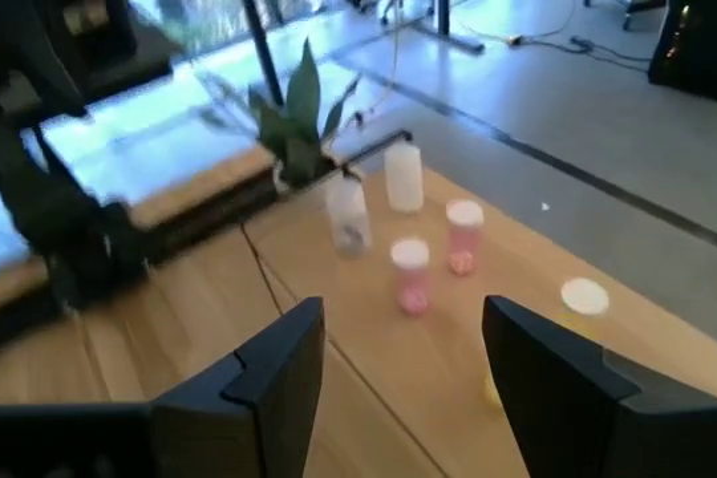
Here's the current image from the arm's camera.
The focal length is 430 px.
Distance from the claw tips to the white cap @ <409, 250> is estimated at 18.9 centimetres.
